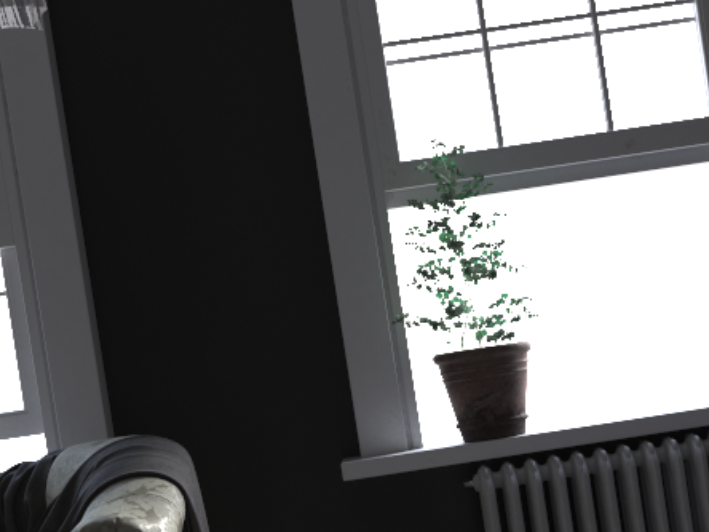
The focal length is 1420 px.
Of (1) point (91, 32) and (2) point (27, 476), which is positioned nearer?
(2) point (27, 476)

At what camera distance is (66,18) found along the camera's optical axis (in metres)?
5.62

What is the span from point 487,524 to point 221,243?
4.93ft

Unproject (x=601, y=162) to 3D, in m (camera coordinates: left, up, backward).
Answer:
(-0.95, 0.40, -5.48)

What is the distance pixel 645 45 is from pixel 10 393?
109 inches

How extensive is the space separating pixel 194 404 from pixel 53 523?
3.61 ft

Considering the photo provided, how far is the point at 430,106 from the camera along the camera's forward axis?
18.0 feet

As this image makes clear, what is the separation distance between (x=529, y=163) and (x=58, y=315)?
1.87 meters

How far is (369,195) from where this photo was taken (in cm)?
545

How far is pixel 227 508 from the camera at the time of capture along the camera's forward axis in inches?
215

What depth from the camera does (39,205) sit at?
17.8 ft

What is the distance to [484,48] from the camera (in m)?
5.49

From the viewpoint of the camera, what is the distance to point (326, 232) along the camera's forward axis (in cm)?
553

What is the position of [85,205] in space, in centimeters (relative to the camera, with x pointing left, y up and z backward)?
(103, 23, -556)

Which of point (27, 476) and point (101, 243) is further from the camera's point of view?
point (101, 243)

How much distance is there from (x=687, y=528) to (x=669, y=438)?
34cm

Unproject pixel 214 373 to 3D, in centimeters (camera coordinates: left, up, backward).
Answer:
(54, -42, -550)

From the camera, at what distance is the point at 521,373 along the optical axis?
5219 millimetres

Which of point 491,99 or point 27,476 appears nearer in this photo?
point 27,476

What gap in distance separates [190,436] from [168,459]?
120cm

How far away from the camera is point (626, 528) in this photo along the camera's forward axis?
523 cm
